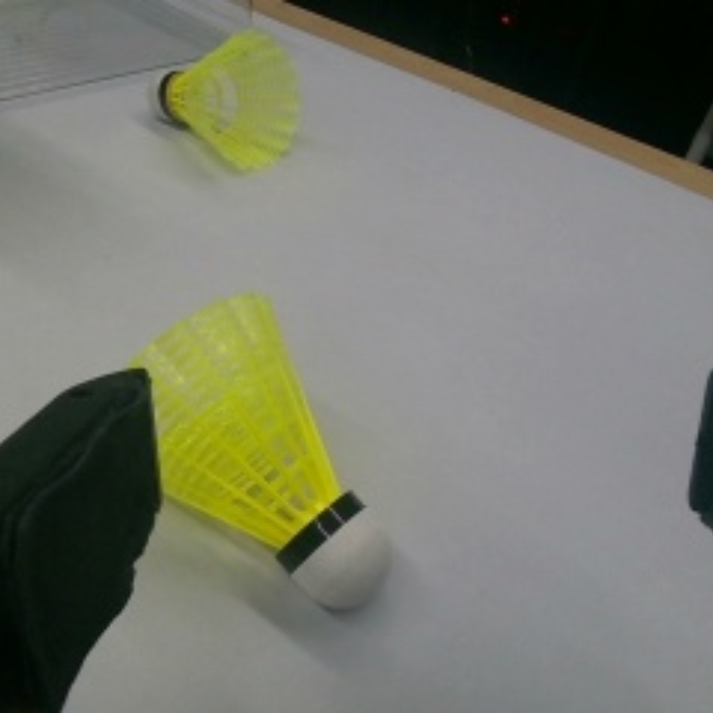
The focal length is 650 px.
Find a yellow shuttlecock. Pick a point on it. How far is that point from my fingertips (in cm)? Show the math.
Where the fingertips would meet: at (418, 394), depth ~ 11.2 cm
Yellow shuttlecock: at (230, 96), depth ~ 33.4 cm
Ahead = object depth - fingertip depth = 33.4 - 11.2 = 22.2 cm
Right of the fingertips ~ -8.0 cm
Down from the fingertips ~ -14.1 cm
Distance = sqrt(ahead**2 + right**2 + down**2) = sqrt(22.2**2 + (-8.0)**2 + (-14.1)**2) = 27.5 cm
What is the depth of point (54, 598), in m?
0.064
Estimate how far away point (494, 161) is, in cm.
38.4
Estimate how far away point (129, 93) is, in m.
0.382
